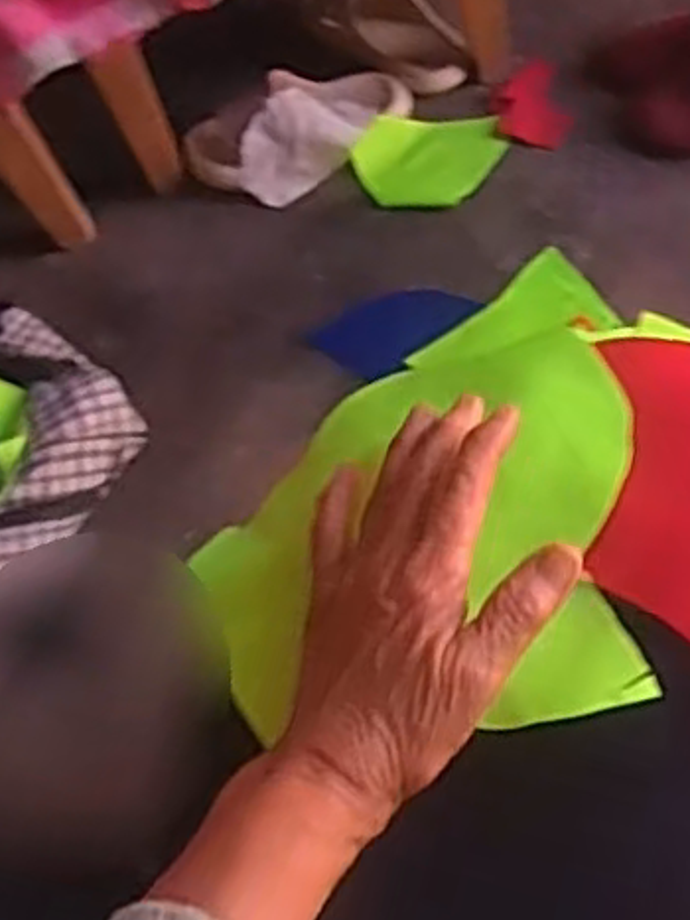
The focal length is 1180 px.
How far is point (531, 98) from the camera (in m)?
1.228
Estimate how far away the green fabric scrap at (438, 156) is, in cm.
121.4
